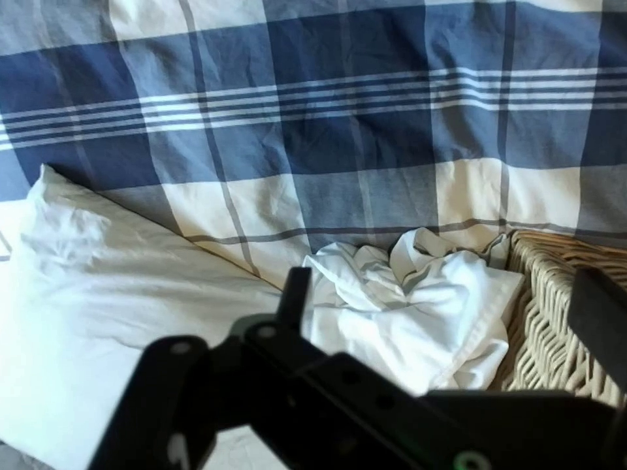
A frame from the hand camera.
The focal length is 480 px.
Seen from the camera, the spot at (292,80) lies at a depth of 490 millimetres.
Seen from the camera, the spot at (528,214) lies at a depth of 507 millimetres.
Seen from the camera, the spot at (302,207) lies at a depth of 554 millimetres.
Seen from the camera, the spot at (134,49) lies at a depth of 510 millimetres.
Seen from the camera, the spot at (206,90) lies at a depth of 512 millimetres.
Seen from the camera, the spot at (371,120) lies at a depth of 489 millimetres.
